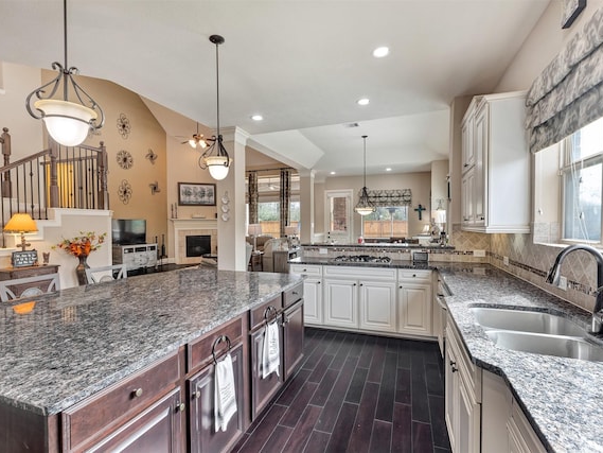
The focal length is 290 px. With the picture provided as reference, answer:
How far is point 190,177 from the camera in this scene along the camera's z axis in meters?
9.76

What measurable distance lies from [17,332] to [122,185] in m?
8.19

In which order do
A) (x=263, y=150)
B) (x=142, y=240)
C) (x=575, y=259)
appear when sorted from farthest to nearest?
(x=142, y=240) > (x=263, y=150) > (x=575, y=259)

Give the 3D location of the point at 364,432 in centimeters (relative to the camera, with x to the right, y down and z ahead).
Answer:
(43, 142, 201)

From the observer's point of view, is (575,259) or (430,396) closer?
(575,259)

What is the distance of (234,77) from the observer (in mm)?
2888

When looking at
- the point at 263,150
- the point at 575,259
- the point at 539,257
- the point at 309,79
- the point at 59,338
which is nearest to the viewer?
the point at 59,338

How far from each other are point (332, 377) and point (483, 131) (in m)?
2.50

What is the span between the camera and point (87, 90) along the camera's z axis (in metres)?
7.40

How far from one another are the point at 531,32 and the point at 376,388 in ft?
10.2

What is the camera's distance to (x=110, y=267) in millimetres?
2720

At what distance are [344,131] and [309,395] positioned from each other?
15.2ft

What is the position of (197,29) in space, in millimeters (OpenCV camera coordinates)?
(-785, -1484, 2156)

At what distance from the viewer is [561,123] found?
5.64ft

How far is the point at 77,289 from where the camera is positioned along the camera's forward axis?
214 centimetres

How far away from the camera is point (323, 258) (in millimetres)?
4269

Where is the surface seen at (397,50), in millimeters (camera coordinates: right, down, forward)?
(808, -1482, 2460)

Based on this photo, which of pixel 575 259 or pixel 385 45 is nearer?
pixel 575 259

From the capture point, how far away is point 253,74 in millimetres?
2835

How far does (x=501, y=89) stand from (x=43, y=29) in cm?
402

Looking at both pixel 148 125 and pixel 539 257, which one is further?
pixel 148 125

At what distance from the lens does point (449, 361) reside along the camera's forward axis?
6.25ft

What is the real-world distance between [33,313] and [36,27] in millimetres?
2113
